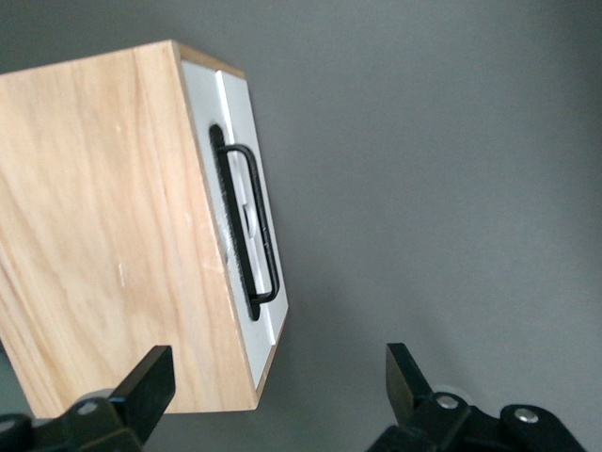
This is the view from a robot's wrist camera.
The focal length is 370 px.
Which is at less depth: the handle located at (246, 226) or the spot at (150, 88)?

spot at (150, 88)

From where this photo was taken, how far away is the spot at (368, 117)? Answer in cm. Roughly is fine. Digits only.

48

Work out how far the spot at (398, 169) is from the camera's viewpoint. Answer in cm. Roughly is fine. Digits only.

49

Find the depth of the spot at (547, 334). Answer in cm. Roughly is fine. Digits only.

53

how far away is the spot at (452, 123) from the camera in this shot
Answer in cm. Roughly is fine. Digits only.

47

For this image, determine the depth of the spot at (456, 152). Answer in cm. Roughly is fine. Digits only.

48

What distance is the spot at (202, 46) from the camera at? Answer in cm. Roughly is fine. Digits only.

47

